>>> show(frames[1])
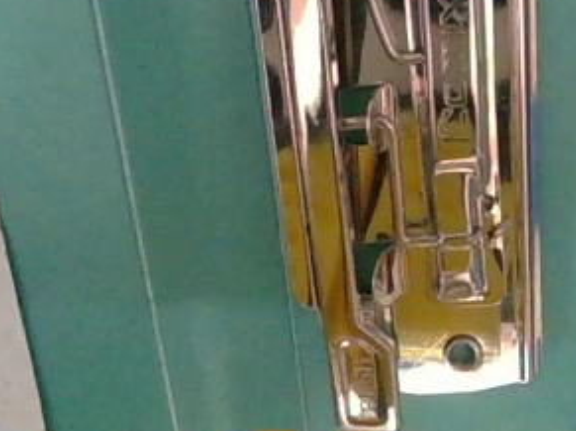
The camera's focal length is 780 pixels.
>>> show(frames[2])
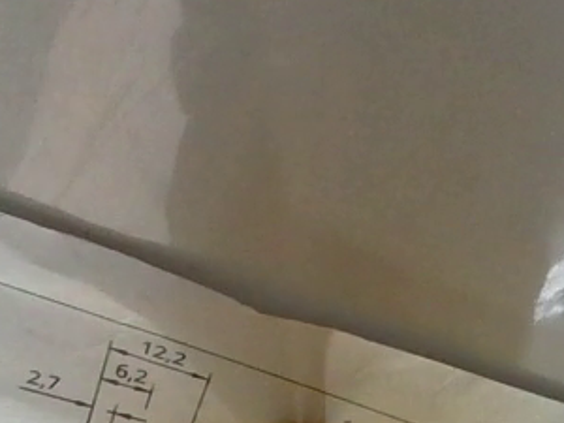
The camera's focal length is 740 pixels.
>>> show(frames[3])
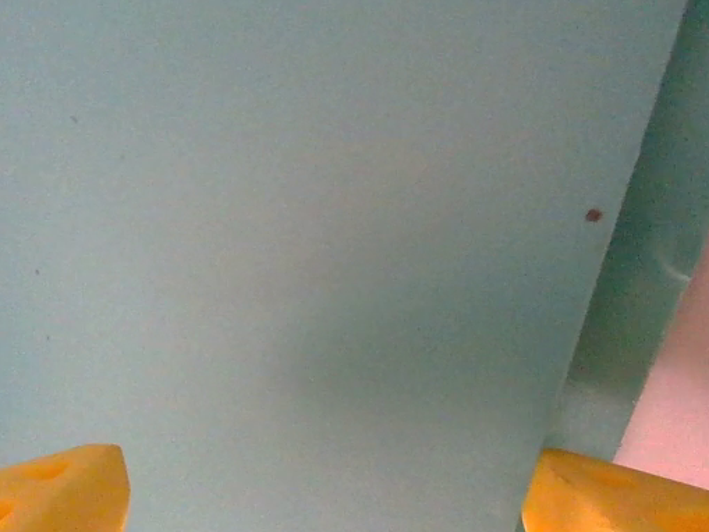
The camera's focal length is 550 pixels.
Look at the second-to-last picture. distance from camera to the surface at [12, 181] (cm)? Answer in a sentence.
Relative to the camera, the surface at [12, 181] sits at a depth of 8.2 cm.
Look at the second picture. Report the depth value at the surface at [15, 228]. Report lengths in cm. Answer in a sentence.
Seen from the camera, the surface at [15, 228] lies at a depth of 8.5 cm.
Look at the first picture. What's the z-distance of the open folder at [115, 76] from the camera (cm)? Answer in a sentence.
Along the camera's viewing axis, the open folder at [115, 76] is 10.3 cm out.
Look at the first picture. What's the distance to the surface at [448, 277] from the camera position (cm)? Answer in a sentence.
The surface at [448, 277] sits 10.6 cm from the camera.
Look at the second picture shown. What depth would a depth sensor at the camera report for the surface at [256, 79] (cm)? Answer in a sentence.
The camera sees the surface at [256, 79] at a depth of 7.2 cm.
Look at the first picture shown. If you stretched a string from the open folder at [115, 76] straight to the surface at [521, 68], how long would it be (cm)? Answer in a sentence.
As the crow flies, the open folder at [115, 76] to the surface at [521, 68] is 5.3 cm.
